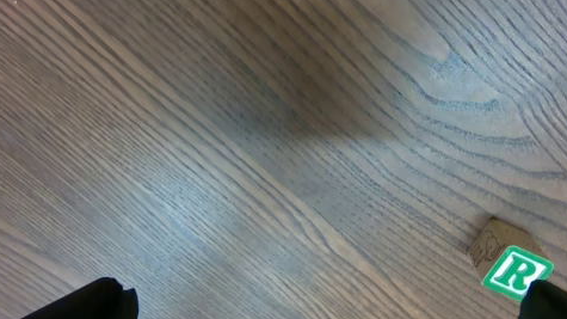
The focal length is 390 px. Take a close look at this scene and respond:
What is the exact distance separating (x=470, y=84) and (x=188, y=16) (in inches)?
6.19

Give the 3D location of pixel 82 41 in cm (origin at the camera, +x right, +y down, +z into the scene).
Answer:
(-11.3, -6.7, 22.8)

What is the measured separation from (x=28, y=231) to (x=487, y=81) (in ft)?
1.031

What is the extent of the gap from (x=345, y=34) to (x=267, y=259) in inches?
5.99

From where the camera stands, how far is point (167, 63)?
0.739 feet

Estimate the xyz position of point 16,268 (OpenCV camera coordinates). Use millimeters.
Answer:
(-196, 80, 298)

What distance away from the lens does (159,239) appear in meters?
0.270

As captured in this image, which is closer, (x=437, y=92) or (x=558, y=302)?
(x=558, y=302)

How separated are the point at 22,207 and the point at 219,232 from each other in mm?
138

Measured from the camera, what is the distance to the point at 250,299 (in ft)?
0.908

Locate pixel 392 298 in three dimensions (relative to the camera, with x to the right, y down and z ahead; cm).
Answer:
(7.4, 9.5, 25.8)

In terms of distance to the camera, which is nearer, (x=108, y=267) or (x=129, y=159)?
(x=129, y=159)

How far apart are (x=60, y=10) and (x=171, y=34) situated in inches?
2.51

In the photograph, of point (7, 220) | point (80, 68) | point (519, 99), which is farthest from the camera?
point (7, 220)

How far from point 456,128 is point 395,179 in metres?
0.045

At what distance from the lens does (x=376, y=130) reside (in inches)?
8.65

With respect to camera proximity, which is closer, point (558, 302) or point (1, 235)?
point (558, 302)

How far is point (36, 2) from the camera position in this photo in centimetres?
22.5

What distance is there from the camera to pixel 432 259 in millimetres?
243

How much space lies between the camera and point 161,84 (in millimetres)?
230

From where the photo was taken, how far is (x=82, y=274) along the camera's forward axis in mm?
291

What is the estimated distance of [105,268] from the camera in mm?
286

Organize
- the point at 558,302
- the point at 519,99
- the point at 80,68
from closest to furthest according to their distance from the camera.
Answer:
the point at 558,302
the point at 519,99
the point at 80,68
